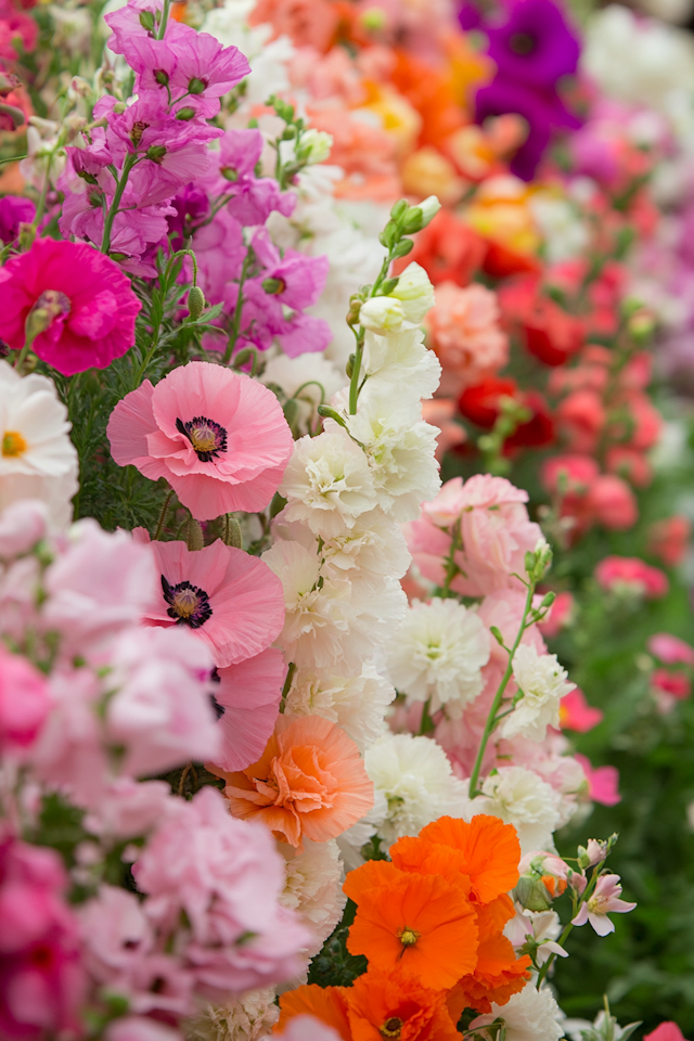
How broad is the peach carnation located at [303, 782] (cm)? 5.6 centimeters
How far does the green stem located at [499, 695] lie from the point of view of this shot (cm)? 59.4 centimeters
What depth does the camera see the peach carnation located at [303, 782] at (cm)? 53.0 centimeters
